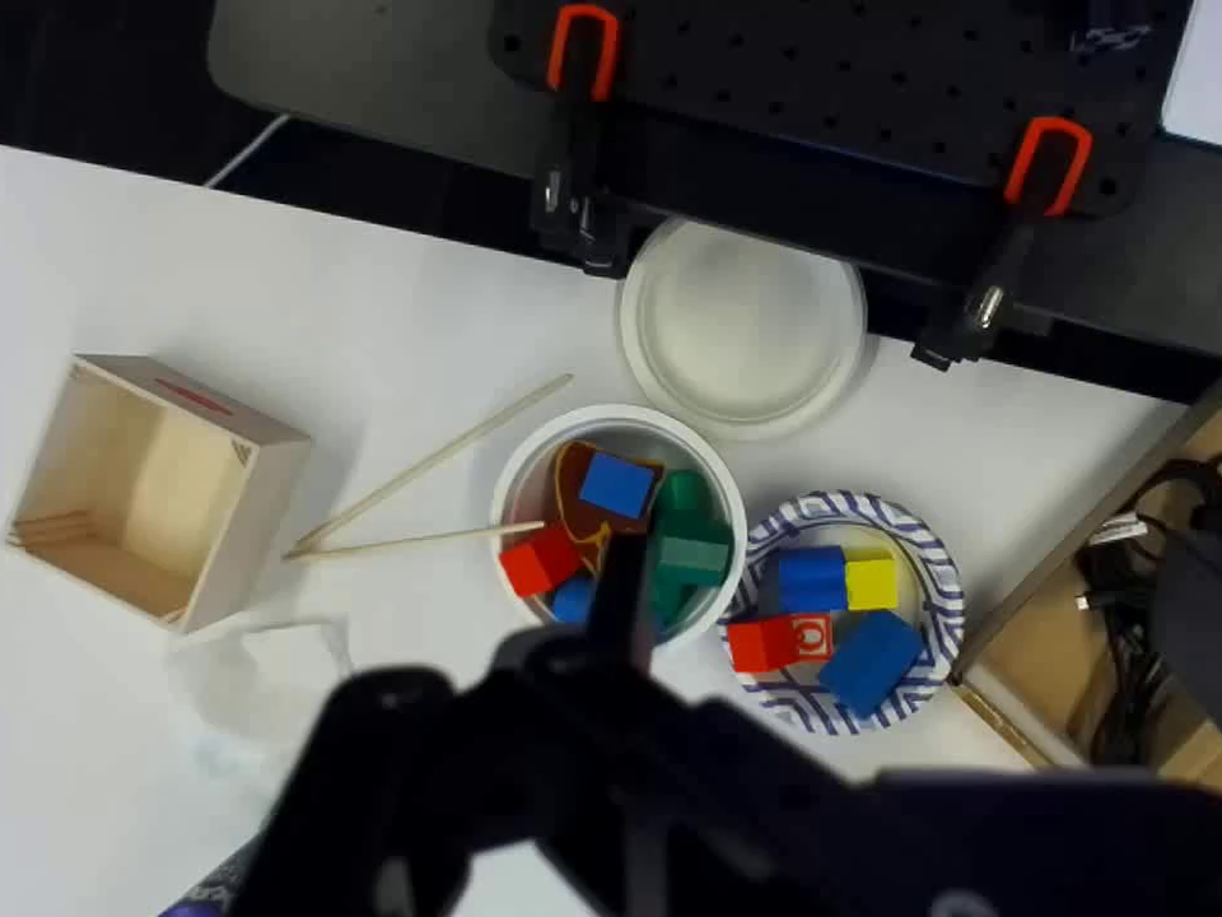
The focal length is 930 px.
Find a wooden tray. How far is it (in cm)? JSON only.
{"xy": [158, 498], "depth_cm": 64.5}
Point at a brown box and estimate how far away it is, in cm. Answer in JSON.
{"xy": [1049, 625], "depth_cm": 59.2}
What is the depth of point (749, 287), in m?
0.591
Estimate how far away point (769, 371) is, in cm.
59.4
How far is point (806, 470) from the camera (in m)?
0.600
